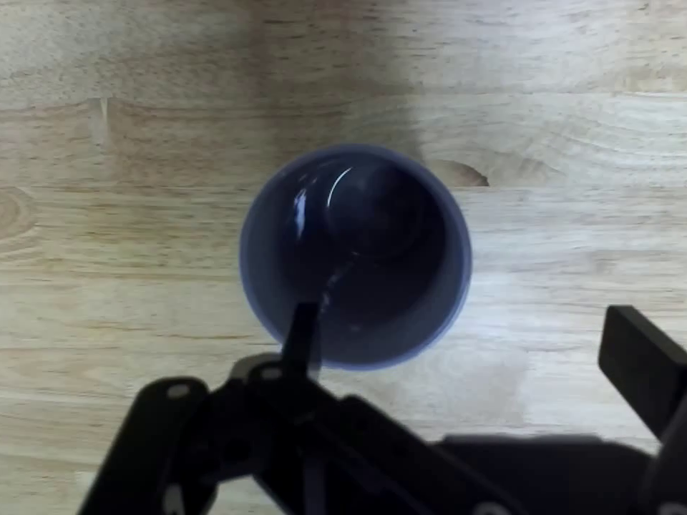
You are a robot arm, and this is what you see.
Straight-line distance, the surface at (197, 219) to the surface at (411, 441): 26.4 cm.
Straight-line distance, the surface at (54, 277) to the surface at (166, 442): 29.7 cm.
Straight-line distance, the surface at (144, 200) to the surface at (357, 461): 28.1 cm.
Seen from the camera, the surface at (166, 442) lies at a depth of 9.4 cm.
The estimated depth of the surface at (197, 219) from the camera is 32.5 cm.
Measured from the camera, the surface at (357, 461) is 8.3 cm away.
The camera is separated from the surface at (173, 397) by 10.6 cm.
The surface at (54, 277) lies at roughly 34.7 cm from the camera.
